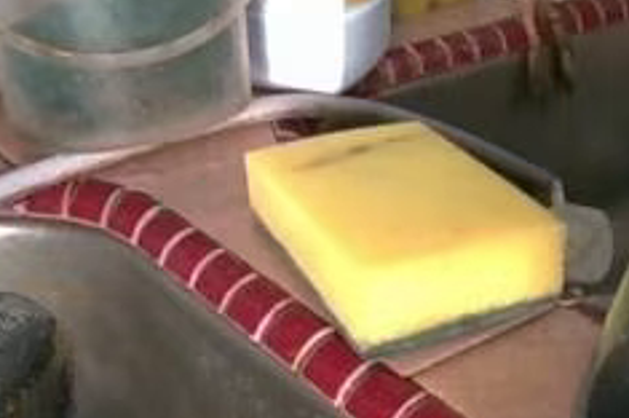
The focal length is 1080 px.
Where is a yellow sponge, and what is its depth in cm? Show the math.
Location: (413, 237)
Edges: (293, 257), (515, 188)
Size in pixels = sqrt((515 - 293)^2 + (257 - 188)^2) = 232 px
Actual size ≈ 7.3 cm
Distance = focal length * actual size / size in pixels = 1080 * 7.3 / 232 = 34.0 cm
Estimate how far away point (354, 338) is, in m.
0.313
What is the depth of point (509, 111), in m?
0.574
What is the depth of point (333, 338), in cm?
32.3
